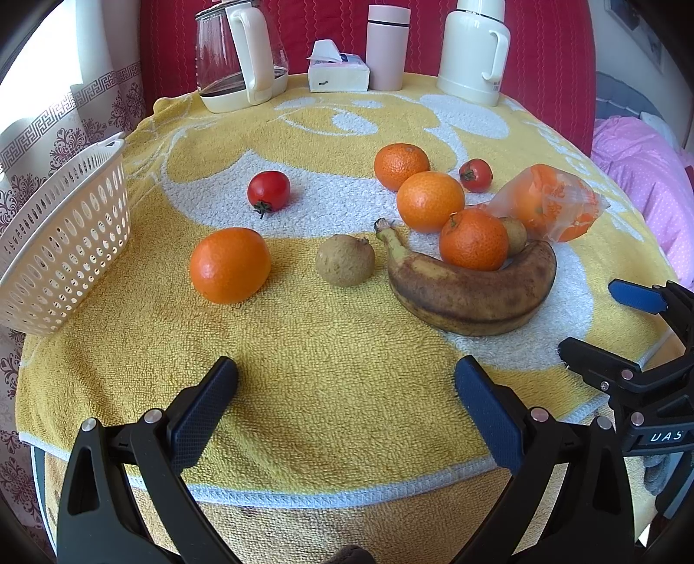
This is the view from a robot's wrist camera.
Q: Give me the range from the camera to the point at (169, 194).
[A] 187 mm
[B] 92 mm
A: [A]
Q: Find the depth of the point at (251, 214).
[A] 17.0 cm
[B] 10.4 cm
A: [A]
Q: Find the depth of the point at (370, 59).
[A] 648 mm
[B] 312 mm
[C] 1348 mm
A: [B]
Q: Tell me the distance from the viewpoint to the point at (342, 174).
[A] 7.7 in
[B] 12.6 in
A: [A]
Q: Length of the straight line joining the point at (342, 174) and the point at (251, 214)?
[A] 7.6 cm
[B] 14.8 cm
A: [A]
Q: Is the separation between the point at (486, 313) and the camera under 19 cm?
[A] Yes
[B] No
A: [A]
